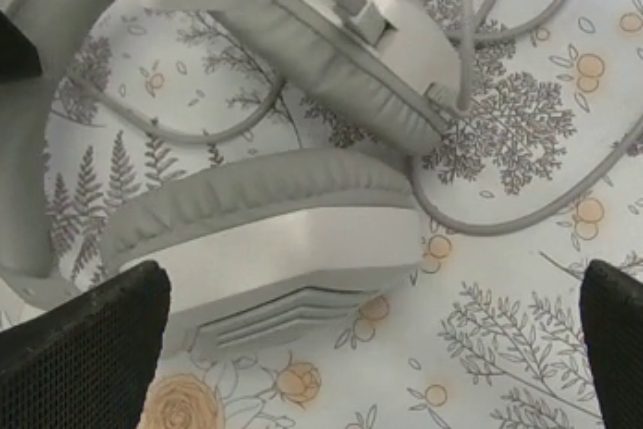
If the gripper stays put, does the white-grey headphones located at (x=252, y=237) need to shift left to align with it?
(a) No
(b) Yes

a

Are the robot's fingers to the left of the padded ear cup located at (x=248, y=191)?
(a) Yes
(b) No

b

